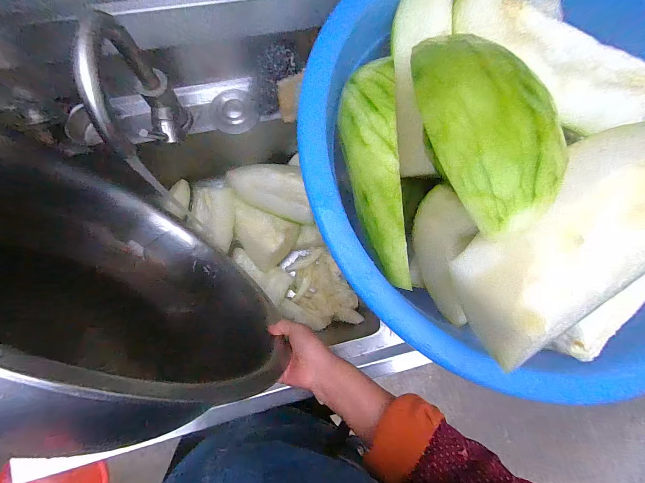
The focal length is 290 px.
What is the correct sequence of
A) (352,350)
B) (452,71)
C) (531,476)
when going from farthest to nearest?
(531,476) → (352,350) → (452,71)

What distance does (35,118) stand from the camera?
427mm

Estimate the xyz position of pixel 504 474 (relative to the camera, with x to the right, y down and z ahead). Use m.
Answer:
(0.171, 0.219, 0.273)

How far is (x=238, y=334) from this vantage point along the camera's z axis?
1.860ft

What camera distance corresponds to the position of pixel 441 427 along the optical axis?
0.320m

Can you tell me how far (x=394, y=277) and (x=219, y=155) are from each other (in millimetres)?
717

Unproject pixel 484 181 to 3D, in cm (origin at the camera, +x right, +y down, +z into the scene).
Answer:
(11.5, -4.3, 20.7)

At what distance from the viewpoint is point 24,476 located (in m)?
0.408

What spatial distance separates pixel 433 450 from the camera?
0.301 meters

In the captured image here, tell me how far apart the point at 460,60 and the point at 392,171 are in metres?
0.106

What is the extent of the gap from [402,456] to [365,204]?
26.2 centimetres

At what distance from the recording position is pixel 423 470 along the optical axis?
29.0cm

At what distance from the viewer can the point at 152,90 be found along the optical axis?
413 mm

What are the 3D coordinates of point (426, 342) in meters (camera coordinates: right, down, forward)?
(0.091, 0.089, 0.257)

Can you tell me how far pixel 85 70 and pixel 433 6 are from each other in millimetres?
359

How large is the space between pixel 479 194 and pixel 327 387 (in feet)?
0.927

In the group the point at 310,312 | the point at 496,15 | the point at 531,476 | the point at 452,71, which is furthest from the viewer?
the point at 531,476

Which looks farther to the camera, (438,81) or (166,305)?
(166,305)

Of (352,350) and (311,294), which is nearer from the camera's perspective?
(352,350)

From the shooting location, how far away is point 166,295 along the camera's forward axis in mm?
539

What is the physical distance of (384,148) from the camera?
0.835 ft

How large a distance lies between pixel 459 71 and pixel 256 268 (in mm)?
519

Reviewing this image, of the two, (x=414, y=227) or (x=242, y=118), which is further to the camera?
(x=242, y=118)
